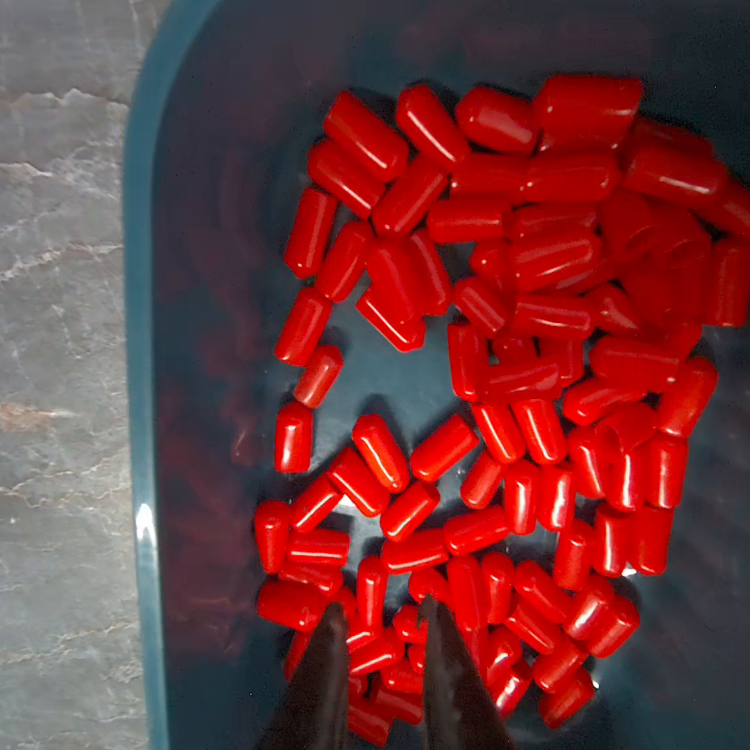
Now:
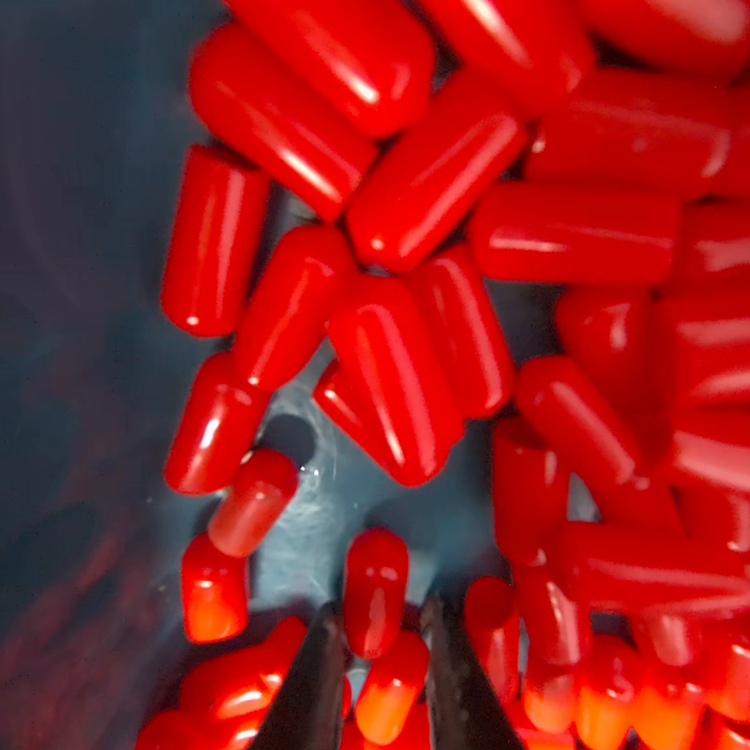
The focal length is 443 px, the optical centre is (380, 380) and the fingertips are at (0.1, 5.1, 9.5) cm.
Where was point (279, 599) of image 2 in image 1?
[327, 457]
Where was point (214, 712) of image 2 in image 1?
[293, 502]
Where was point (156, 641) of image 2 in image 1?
[260, 466]
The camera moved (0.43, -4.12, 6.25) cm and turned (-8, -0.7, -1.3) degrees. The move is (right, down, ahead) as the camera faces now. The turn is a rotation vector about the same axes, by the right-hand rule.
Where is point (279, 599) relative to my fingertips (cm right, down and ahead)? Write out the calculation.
Match in image 1: (327, 457)
Lens distortion: small
Corrected for the turn = (327, 457) rotated by (8, 0.7, 1.3) degrees = (332, 393)
Parallax in y = 393 - 599 = -206 px
Pixels from centre = 393 - 380 = 13 px
Depth = (focal length * move down - pixels from centre * move ahead) / parallax = (443 * (-4.12) - 13 * 6.25) / (-206) = (-1825.16 - 81.25) / (-206) = -1906.41 / (-206) = 9.3 cm
Right of the camera ~ -2.1 cm
Down from the camera ~ 4.3 cm
From the fingertips = (right, down, depth) - fingertips = (-2.1, 4.3, 9.3) - (0.1, 5.1, 9.5) = (-2.2, -0.8, -0.2) cm
Between the fingers? maybe
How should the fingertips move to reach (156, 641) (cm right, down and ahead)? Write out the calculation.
Match in image 1: (260, 466)
Lens distortion: small
Corrected for the turn = (260, 466) rotated by (8, 0.7, 1.3) degrees = (267, 400)
Parallax in y = 400 - 641 = -241 px
Pixels from centre = 400 - 380 = 20 px
Depth = (focal length * move down - pixels from centre * move ahead) / parallax = (443 * (-4.12) - 20 * 6.25) / (-241) = (-1825.16 - 125) / (-241) = -1950.16 / (-241) = 8.1 cm
Right of the camera ~ -4.1 cm
Down from the camera ~ 4.5 cm
From the fingertips = (right, down, depth) - fingertips = (-4.1, 4.5, 8.1) - (0.1, 5.1, 9.5) = (-4.2, -0.6, -1.4) cm
Between the fingers? maybe
